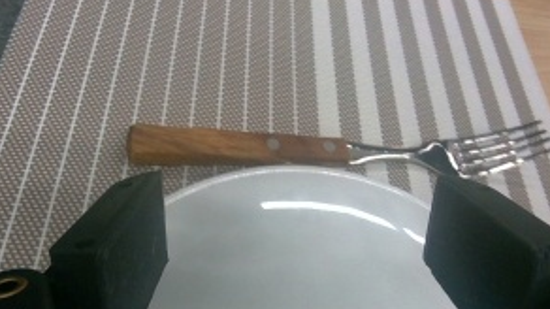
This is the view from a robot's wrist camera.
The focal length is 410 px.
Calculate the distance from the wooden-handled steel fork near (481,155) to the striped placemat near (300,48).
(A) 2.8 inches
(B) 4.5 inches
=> B
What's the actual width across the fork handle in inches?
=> 0.5 inches
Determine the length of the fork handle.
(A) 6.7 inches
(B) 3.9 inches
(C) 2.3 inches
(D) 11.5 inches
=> B
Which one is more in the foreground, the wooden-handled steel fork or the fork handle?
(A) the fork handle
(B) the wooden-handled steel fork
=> A
